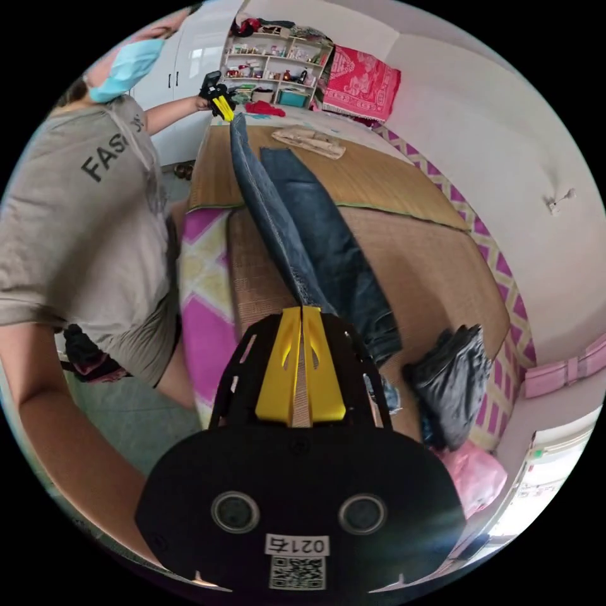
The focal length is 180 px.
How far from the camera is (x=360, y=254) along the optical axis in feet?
1.599

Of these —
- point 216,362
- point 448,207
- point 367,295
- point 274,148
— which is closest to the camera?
point 216,362

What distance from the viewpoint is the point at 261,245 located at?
429 mm

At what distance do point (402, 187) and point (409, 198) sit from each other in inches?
4.29

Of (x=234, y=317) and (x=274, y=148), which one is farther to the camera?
(x=274, y=148)

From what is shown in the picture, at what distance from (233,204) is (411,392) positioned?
74.5 centimetres

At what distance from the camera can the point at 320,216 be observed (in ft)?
1.697

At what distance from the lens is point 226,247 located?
41.8cm

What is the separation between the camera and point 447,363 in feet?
1.192

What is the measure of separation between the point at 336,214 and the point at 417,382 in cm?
54.4

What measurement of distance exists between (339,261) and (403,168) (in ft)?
4.501

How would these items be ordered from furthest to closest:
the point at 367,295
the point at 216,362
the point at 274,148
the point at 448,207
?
the point at 448,207, the point at 274,148, the point at 367,295, the point at 216,362

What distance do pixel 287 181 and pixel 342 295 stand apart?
0.459 metres

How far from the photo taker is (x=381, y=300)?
1.446ft

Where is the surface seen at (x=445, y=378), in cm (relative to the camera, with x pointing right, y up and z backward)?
(34.9, -17.5, -34.1)

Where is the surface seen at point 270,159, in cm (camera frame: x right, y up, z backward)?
(-14.0, 60.6, -57.9)

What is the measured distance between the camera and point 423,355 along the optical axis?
466 millimetres

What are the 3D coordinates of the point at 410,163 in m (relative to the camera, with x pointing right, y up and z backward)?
(1.066, 1.447, -1.252)

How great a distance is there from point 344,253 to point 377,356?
11.25 inches

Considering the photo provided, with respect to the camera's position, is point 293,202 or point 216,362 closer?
point 216,362

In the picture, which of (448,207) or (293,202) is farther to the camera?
(448,207)

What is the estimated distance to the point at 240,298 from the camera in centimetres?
37.7

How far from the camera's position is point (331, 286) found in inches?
16.86
